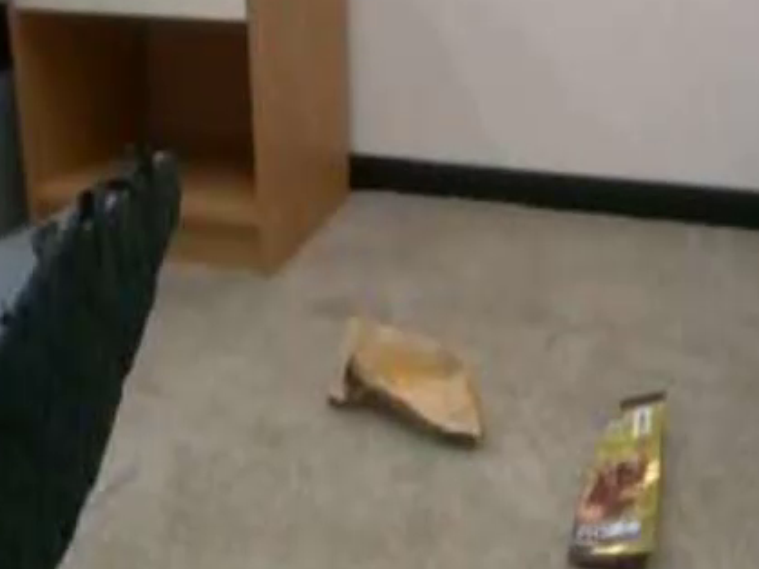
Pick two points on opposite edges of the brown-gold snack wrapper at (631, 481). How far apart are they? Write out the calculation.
Actual span ≈ 7.1 cm
Edges: (585, 478), (659, 484)
Span in the image = √((659 - 585)² + (484 - 478)²) = 74 px
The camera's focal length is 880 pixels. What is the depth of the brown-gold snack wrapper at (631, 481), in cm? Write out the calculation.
Depth = focal length · actual span / span in the image = 880 · 7.1 / 74 = 84.4 cm
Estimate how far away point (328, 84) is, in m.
1.44
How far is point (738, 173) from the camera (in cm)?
139.7
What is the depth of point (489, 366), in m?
1.06
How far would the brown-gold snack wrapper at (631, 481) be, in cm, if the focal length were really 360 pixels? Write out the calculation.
Depth = focal length · actual span / span in the image = 360 · 7.1 / 74 = 34.5 cm
